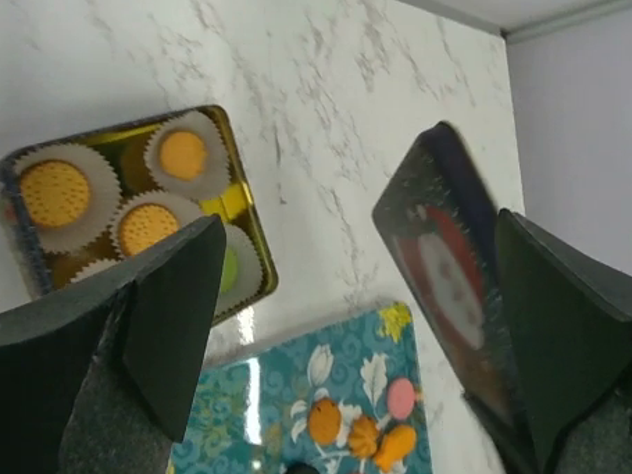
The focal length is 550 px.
Measure how far the teal flowered tray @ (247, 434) is from the gripper's fingertips. 421 millimetres.
